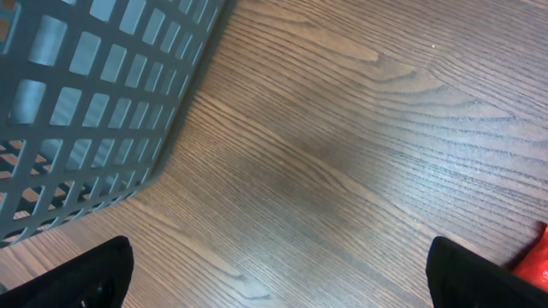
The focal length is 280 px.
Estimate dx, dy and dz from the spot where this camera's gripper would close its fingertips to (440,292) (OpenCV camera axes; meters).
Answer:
(0.050, 0.007, -0.014)

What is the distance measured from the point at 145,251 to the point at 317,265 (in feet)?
0.738

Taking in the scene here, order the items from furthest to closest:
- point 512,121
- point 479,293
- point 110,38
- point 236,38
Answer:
point 236,38 > point 512,121 > point 110,38 > point 479,293

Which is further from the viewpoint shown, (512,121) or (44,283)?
(512,121)

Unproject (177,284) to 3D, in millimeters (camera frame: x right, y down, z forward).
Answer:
(-124, 164, 350)

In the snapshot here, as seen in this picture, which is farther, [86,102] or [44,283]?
[86,102]

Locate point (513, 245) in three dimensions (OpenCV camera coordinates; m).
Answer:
(0.218, 0.083, 0.252)

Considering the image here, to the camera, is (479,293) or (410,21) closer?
(479,293)

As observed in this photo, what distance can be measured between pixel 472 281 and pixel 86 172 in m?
0.254

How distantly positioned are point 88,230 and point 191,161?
7.67 inches

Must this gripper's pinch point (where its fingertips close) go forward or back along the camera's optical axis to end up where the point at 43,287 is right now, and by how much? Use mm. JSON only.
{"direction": "back", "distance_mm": 30}

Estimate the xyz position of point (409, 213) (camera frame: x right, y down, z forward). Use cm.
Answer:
(13.3, 5.8, 27.5)

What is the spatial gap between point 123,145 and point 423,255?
0.817 feet

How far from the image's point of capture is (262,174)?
31.6cm

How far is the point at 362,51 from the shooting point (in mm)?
284

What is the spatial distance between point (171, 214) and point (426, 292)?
32.1 cm

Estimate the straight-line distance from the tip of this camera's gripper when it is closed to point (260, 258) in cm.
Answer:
24.0

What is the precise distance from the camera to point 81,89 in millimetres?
179

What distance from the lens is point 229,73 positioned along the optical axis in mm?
325

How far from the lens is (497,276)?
0.064m

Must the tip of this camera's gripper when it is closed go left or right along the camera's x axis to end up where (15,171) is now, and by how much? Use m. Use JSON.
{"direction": "left", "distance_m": 0.157}

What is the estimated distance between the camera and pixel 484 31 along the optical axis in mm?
255

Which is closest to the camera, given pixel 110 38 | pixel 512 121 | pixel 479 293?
pixel 479 293

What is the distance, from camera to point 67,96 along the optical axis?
0.610ft

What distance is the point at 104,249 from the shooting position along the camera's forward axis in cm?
8.4

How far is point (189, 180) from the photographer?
0.342m

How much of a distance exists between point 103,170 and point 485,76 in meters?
0.356
